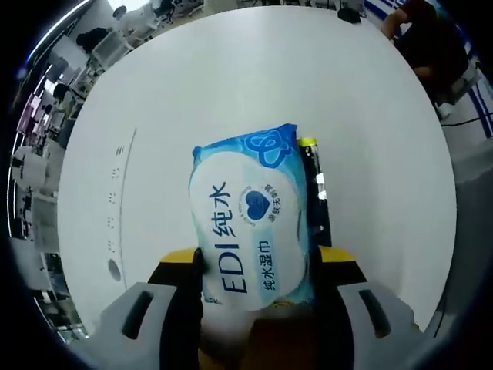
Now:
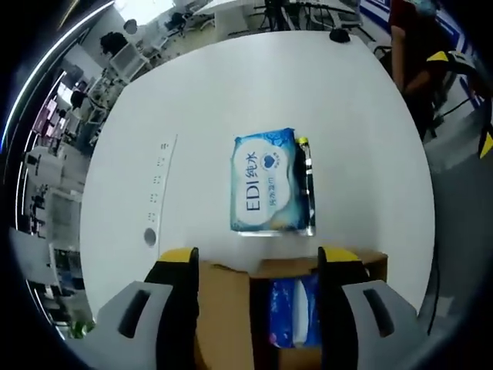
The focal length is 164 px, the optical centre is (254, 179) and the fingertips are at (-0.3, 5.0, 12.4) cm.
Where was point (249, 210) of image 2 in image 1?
[228, 291]
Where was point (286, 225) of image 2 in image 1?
[293, 302]
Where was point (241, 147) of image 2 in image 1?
[200, 169]
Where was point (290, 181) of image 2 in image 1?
[302, 245]
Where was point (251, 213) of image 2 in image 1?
[233, 295]
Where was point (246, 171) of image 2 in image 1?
[212, 222]
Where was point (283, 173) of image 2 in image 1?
[288, 231]
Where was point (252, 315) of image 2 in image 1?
out of view
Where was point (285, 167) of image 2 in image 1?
[293, 220]
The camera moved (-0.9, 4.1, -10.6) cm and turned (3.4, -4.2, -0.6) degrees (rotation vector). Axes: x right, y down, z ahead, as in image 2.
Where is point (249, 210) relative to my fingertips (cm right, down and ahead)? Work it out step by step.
Match in image 1: (228, 291)
Lens distortion: too large to triangulate
Estimated depth: about 19.5 cm
Right of the camera = (x - centre x) * depth / focal length = (249 - 254) * 19.5 / 164 = -0.6 cm
Down from the camera = (y - centre y) * depth / focal length = (210 - 179) * 19.5 / 164 = 3.7 cm
Offset = (right, down, depth) - fingertips = (-0.6, 3.7, 19.5) - (-0.3, 5.0, 12.4) = (-0.3, -1.3, 7.1) cm
Between the fingers? no
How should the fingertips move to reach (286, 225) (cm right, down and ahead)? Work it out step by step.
Match in image 1: (293, 302)
Lens distortion: too large to triangulate
Estimated depth: about 18.8 cm
Right of the camera: about 3.9 cm
Down from the camera: about 5.5 cm
Offset = (right, down, depth) - fingertips = (3.9, 5.5, 18.8) - (-0.3, 5.0, 12.4) = (4.2, 0.5, 6.4) cm
Between the fingers? no
